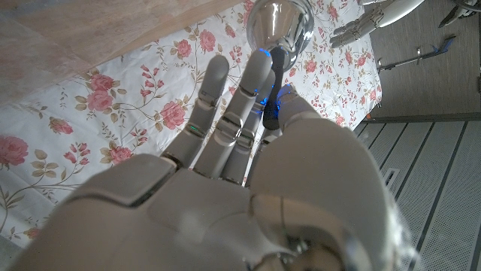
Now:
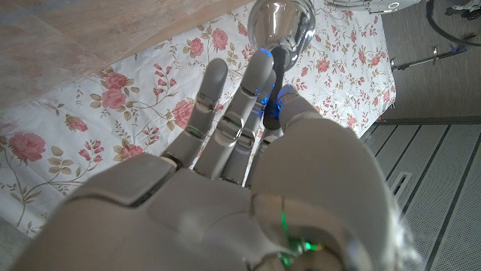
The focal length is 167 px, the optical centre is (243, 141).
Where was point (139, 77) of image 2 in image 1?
[126, 79]
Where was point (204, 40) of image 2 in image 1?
[192, 41]
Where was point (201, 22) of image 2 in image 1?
[188, 24]
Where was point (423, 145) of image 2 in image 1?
[409, 142]
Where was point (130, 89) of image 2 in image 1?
[116, 90]
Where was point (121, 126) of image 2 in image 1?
[108, 128]
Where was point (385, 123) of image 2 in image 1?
[374, 122]
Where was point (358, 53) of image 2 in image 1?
[344, 53]
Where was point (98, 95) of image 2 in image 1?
[84, 98]
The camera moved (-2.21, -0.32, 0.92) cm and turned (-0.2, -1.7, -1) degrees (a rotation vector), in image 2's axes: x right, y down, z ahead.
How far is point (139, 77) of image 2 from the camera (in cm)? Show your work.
In image 1: (126, 79)
Lens distortion: small, but non-square pixels can throw off triangulation
Depth ≈ 51.4 cm
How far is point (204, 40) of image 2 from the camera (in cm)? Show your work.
In image 1: (192, 41)
Lens distortion: small, but non-square pixels can throw off triangulation
Depth ≈ 58.1 cm
